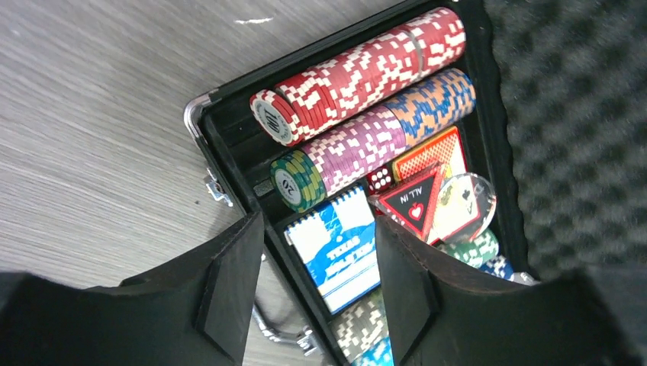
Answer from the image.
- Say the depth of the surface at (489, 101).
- 26.0 cm
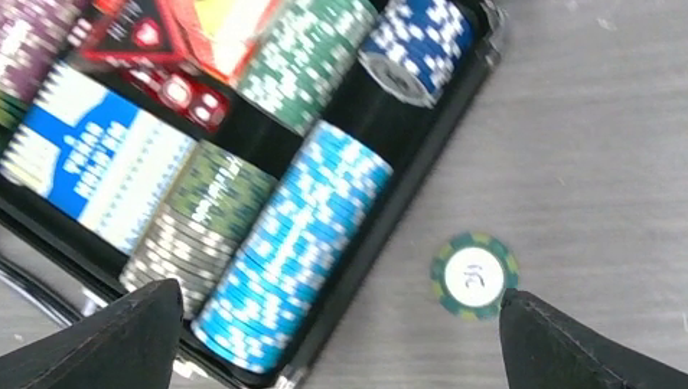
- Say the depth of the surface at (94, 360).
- 10.1 cm
